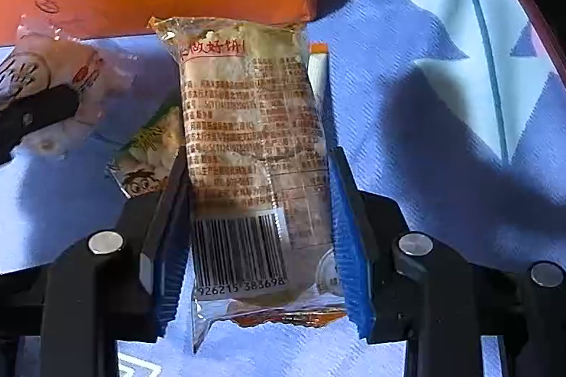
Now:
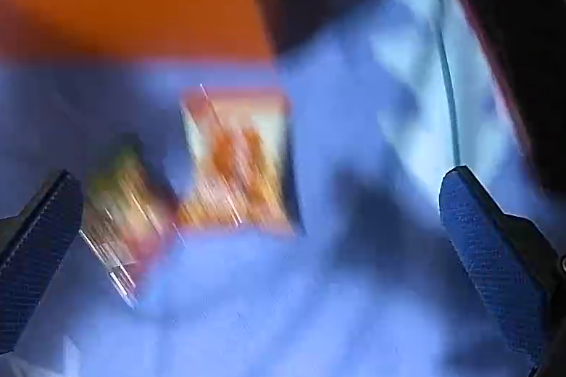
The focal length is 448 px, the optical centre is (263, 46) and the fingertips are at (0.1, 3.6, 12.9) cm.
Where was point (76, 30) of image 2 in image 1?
out of view
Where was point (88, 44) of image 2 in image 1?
[132, 9]
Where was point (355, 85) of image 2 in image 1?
[389, 26]
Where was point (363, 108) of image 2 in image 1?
[398, 47]
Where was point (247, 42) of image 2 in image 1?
out of view
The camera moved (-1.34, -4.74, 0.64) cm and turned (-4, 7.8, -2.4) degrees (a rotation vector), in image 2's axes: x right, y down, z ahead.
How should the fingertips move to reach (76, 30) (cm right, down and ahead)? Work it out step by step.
Same point in image 1: out of view, so can't triangulate
Depth by eye: about 22.9 cm
Right of the camera: about -10.2 cm
Down from the camera: about -0.9 cm
From the fingertips = (right, down, depth) - fingertips = (-10.2, -0.9, 22.9) - (0.1, 3.6, 12.9) = (-10.3, -4.5, 10.0) cm
Between the fingers? no
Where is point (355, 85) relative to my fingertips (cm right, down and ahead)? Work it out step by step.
Same point in image 1: (389, 26)
Lens distortion: small
With the camera's turn undone = (389, 26) rotated by (4, -7.8, 2.4) degrees = (327, -1)
Shift in y = -1 - 85 = -86 px
Pixels from centre = -1 - 46 = -47 px
Depth = (focal length * move down - pixels from centre * move ahead) / shift = (448 * (-4.74) - (-47) * 0.64) / (-86) = (-2123.52 - (-30.08)) / (-86) = -2093.44 / (-86) = 24.3 cm
Right of the camera = (x - centre x) * depth / focal length = (355 - 263) * 24.3 / 448 = 5.0 cm
Down from the camera = (y - centre y) * depth / focal length = (85 - 46) * 24.3 / 448 = 2.1 cm
From the fingertips = (right, down, depth) - fingertips = (5.0, 2.1, 24.3) - (0.1, 3.6, 12.9) = (4.9, -1.5, 11.4) cm
Between the fingers? no
